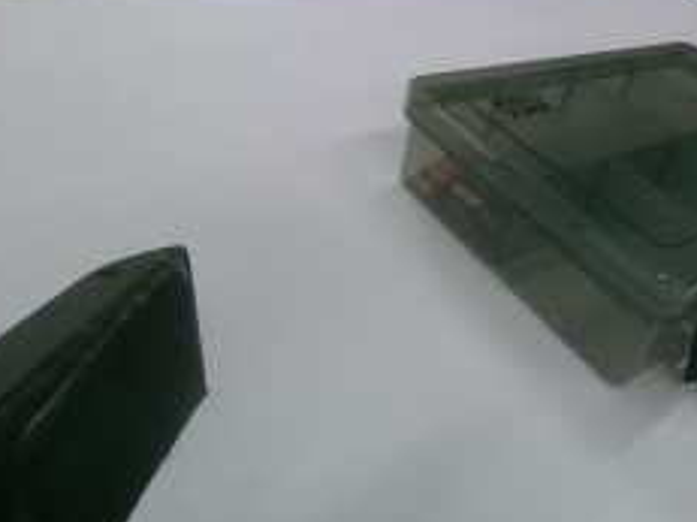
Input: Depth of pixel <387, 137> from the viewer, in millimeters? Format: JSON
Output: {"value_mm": 302}
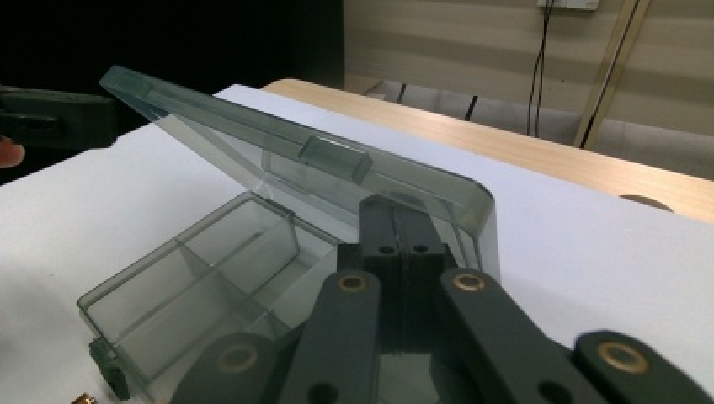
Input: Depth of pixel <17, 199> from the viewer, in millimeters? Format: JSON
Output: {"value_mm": 362}
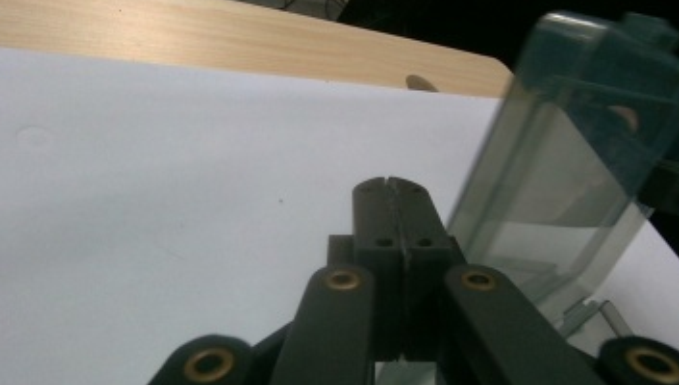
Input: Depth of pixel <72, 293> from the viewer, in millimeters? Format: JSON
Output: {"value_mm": 142}
